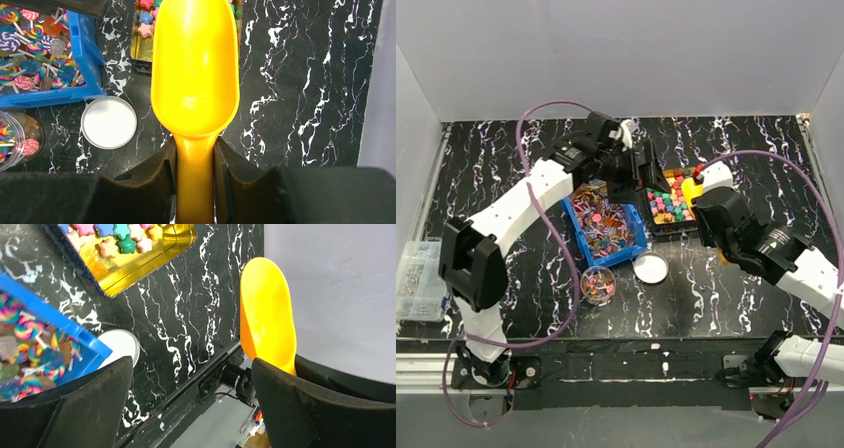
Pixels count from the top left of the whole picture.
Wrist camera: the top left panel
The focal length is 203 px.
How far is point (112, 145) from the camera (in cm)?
33.0
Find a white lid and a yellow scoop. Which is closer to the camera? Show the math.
White lid: pixel (108, 122), depth ≈ 33.1 cm
Yellow scoop: pixel (195, 70), depth ≈ 15.4 cm
Depths: 15.4 < 33.1
Answer: yellow scoop
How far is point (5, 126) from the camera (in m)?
0.281
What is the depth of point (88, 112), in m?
0.327
